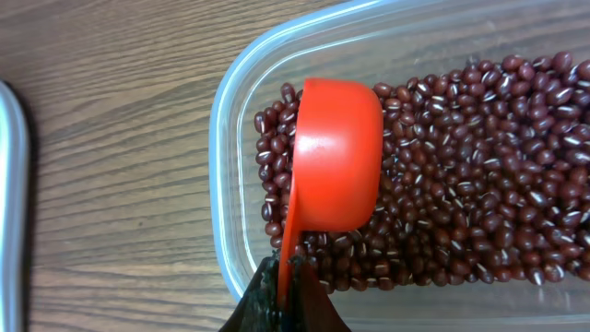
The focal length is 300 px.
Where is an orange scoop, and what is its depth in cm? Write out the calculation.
Position in the image: (338, 137)
Opposite edges: (290, 191), (375, 202)
Span in pixels = √((375 - 290)² + (202 - 191)²) = 86 px
Physical span ≈ 3.0 cm
Depth = focal length × physical span / span in pixels = 300 × 3.0 / 86 = 10.5 cm
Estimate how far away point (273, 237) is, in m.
0.133
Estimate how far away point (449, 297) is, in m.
0.148
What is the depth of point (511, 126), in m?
0.124
